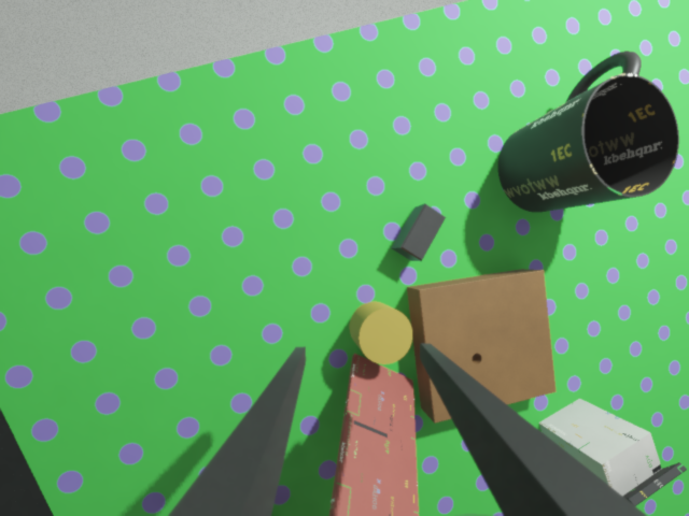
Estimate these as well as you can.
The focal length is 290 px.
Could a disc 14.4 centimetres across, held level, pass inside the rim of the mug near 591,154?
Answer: no
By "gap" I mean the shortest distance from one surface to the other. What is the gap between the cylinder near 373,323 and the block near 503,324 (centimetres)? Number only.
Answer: 1.3
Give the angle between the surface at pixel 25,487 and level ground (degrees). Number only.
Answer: 90
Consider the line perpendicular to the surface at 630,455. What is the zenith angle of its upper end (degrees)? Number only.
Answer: 0
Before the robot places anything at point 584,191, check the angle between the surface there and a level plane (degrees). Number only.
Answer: 89
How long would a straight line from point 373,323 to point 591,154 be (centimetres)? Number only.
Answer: 23.9
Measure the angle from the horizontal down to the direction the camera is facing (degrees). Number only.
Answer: 79
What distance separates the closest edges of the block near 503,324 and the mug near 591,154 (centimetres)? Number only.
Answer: 5.1
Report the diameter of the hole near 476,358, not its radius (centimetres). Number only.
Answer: 0.9
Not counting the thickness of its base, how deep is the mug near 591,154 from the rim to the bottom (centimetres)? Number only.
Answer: 7.0
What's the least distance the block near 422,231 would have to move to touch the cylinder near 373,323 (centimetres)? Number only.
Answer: 4.1
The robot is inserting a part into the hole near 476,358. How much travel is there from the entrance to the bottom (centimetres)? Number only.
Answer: 0.7
